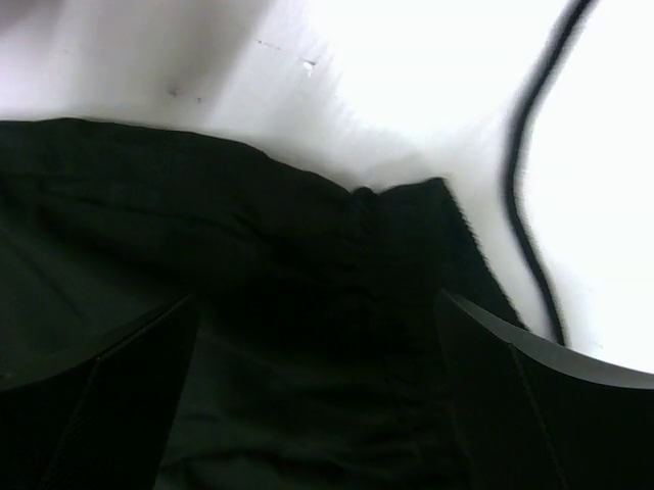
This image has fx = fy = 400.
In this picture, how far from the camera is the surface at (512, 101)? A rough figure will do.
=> I'd estimate 14 centimetres.
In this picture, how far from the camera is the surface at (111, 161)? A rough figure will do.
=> I'd estimate 19 centimetres.
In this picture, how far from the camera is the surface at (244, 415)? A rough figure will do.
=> I'd estimate 20 centimetres.
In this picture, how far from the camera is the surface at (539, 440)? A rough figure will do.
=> I'd estimate 7 centimetres.
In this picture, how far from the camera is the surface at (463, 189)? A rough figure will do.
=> I'd estimate 16 centimetres.
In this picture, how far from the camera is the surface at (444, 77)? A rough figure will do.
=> I'd estimate 15 centimetres.
